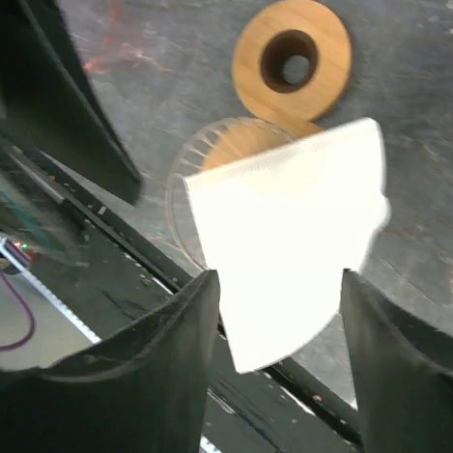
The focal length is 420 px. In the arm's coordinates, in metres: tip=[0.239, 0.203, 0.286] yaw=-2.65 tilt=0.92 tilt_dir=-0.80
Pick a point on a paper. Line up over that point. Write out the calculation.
Paper: pixel (291, 206)
Where the gripper would land: (329, 262)
Error right in the picture ≈ -0.021 m
Error up in the picture ≈ 0.031 m
Picture right, in the arm's axes = (cos(yaw), sin(yaw)) = (cos(-2.65), sin(-2.65)) = (-0.882, -0.472)
Picture up, in the arm's axes = (-sin(yaw), cos(yaw)) = (0.472, -0.882)
Move = error right × picture right + error up × picture up = -0.021 × (-0.882, -0.472) + 0.031 × (0.472, -0.882) = (0.033, -0.017) m
Goal = tip + move = (0.239, 0.203) + (0.033, -0.017) = (0.272, 0.186) m
Length of the move = √(0.033² + (-0.017)²) = 0.037 m
Already lined up (within 0.02 m)? 0.037 ≥ 0.02, so no
